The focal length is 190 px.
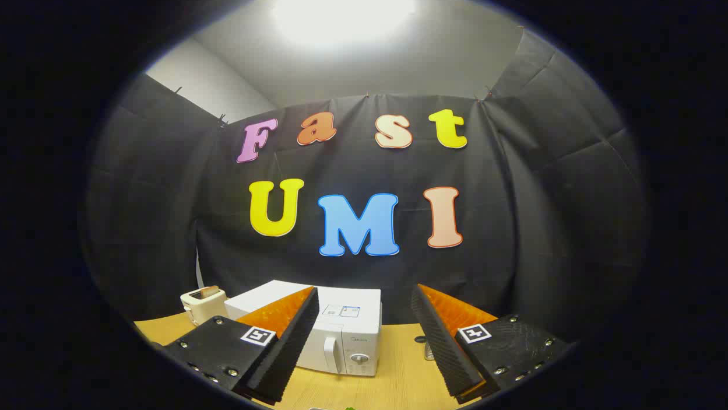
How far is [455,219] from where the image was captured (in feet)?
2.327

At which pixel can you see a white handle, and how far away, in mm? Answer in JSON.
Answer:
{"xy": [336, 353], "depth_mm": 277}

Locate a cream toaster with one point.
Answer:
[203, 304]

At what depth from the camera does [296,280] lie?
762mm

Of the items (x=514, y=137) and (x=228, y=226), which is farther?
(x=228, y=226)

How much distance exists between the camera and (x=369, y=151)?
0.835m

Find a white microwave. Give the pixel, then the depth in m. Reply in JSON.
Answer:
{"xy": [344, 332], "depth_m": 0.293}

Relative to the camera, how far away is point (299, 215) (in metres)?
0.820

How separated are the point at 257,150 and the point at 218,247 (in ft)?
2.241

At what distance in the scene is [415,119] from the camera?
84.8cm

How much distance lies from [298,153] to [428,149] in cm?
62.6

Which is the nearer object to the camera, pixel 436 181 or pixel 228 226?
pixel 436 181

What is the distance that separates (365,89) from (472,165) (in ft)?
6.410

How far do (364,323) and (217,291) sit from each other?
2.194ft

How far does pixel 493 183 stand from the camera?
68.4 centimetres

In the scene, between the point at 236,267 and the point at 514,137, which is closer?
the point at 514,137

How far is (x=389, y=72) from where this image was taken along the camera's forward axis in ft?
5.400

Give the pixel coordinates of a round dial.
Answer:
[360,358]

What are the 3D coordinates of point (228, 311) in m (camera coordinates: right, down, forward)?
(-0.370, 0.319, 0.334)

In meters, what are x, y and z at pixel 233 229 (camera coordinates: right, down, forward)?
(-0.707, 0.142, 0.852)

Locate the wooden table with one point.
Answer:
(396,370)

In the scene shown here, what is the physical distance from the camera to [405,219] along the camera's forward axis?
74.5cm
